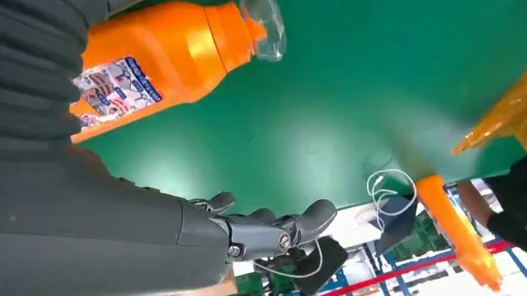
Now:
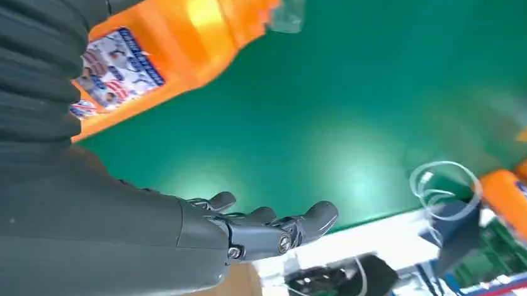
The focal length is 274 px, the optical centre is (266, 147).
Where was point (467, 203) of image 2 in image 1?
[408, 199]
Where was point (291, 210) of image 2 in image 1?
[266, 203]
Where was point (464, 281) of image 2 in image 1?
[400, 255]
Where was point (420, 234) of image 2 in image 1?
[369, 220]
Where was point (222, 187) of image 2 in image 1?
[213, 184]
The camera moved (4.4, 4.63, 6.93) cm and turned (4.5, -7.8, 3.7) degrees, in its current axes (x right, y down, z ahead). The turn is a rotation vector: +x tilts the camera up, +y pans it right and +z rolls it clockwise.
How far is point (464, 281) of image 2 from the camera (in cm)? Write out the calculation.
Same point in image 1: (400, 255)
Lens distortion: small
Without the rotation = (400, 255) rotated by (-4.5, 7.8, -3.7) degrees = (464, 280)
Shift in y = 280 - 281 = -1 px, too small to triangulate
Depth ~ 208.3 cm
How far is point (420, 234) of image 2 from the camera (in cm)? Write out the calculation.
Same point in image 1: (369, 220)
Lens distortion: small
Without the rotation = (369, 220) rotated by (-4.5, 7.8, -3.7) degrees = (423, 241)
Shift in y = 241 - 234 = 7 px, too small to triangulate
Depth ~ 73.2 cm
